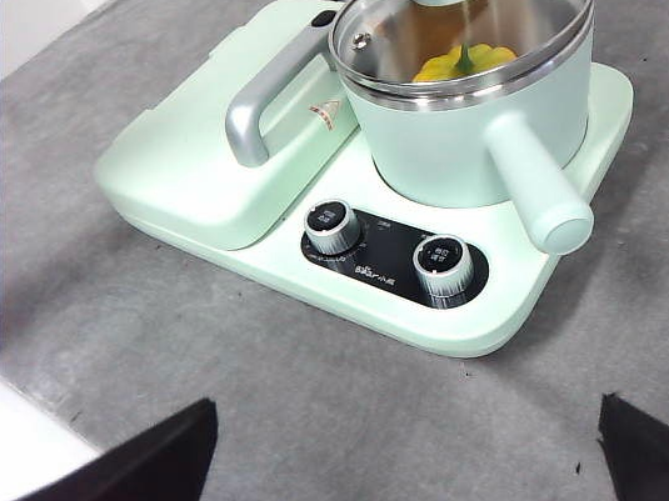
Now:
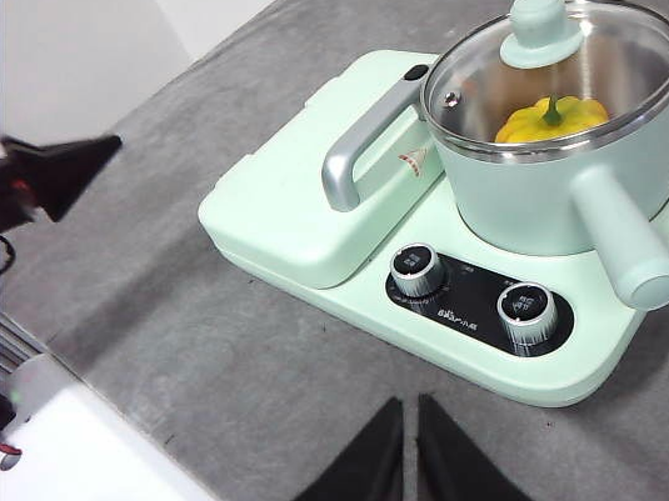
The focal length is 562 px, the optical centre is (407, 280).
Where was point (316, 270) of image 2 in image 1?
[226, 231]
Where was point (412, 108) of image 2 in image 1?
[321, 56]
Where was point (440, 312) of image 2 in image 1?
[358, 269]
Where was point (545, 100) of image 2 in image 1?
[458, 48]
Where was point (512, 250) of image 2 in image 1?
[428, 203]
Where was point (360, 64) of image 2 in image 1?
[266, 12]
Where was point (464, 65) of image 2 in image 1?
[375, 11]
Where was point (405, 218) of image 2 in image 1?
[319, 174]
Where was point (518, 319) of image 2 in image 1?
[434, 271]
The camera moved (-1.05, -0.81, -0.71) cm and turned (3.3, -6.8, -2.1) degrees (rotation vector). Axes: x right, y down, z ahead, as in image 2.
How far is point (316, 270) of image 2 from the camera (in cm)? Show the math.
Match in image 1: (226, 231)
Lens distortion: small
Without the rotation = (226, 231) rotated by (-3.3, 6.8, 2.1) degrees = (299, 259)
Shift in x = 299 - 316 = -17 px
Pixels from centre = 299 - 407 = -108 px
Depth = (focal length * move right - pixels from centre * move ahead) / shift = (562 * (-1.05) - (-108) * (-0.71)) / (-17) = (-590.1 - 76.68) / (-17) = -666.78 / (-17) = 39.2 cm
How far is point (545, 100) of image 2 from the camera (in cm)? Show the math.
Match in image 1: (458, 48)
Lens distortion: small
Without the rotation = (458, 48) rotated by (-3.3, 6.8, 2.1) degrees = (532, 84)
Shift in y = 84 - 100 = -16 px
Pixels from centre = 84 - 280 = -196 px
Depth = (focal length * move down - pixels from centre * move ahead) / shift = (562 * (-0.81) - (-196) * (-0.71)) / (-16) = (-455.22 - 139.16) / (-16) = -594.38 / (-16) = 37.1 cm
